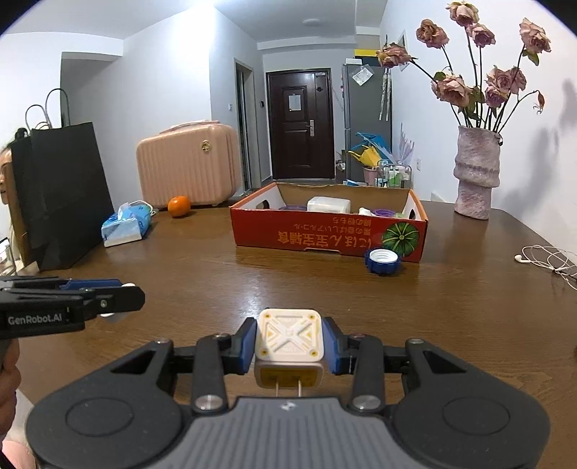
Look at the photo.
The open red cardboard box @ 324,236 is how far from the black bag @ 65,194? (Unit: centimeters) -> 58.3
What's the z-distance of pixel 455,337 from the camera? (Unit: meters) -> 0.245
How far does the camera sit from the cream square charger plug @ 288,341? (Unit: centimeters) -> 13.4
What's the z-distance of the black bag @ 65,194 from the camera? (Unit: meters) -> 0.443
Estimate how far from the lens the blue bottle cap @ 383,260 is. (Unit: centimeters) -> 36.4
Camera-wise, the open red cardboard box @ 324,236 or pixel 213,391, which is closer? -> pixel 213,391
